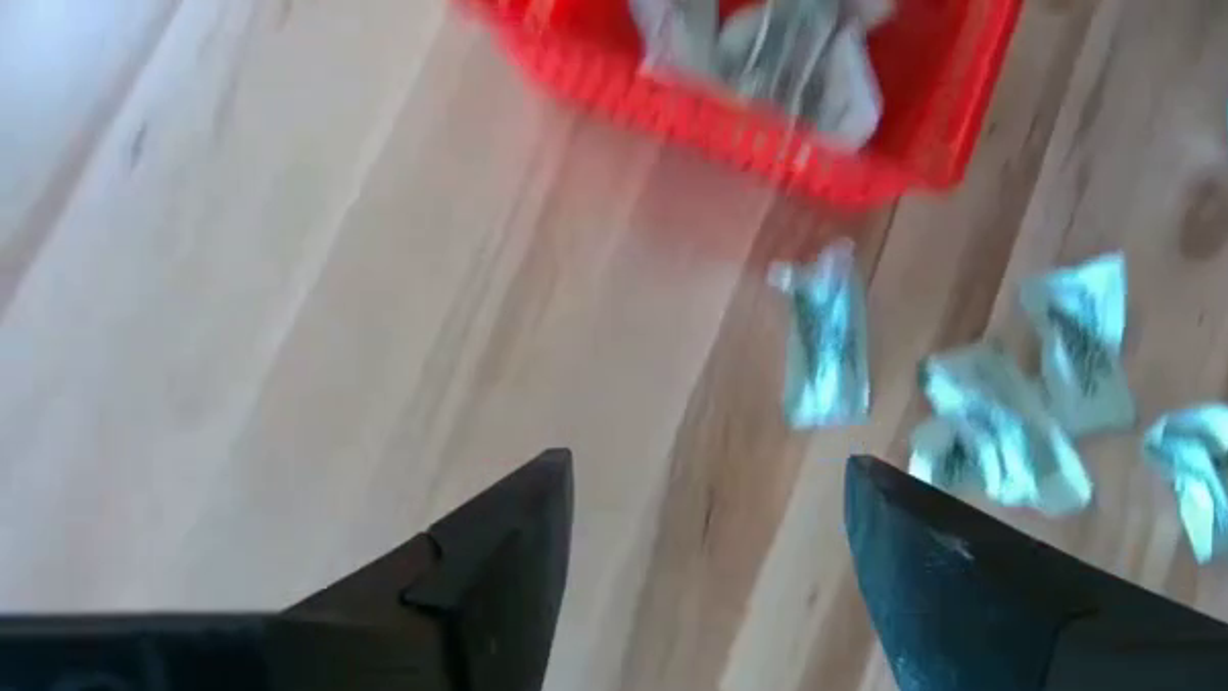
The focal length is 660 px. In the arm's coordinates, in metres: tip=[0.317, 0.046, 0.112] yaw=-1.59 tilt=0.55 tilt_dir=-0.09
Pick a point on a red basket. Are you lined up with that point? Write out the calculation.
Red basket: pixel (936, 50)
Where the gripper would land: (674, 499)
Offset right in the image ≈ 0.089 m
Offset up in the image ≈ 0.150 m
Image right, in the arm's axes = (cos(yaw), sin(yaw)) = (cos(-1.59), sin(-1.59)) = (-0.019, -1.000)
Image up, in the arm's axes = (-sin(yaw), cos(yaw)) = (1.000, -0.019)
Move = offset right × image right + offset up × image up = 0.089 × (-0.019, -1.000) + 0.150 × (1.000, -0.019) = (0.148, -0.092) m
Target = tip + move = (0.317, 0.046) + (0.148, -0.092) = (0.465, -0.046) m
Length of the move = √(0.148² + (-0.092)²) = 0.174 m
Lined up (within 0.02 m)? 0.174 ≥ 0.02, so no
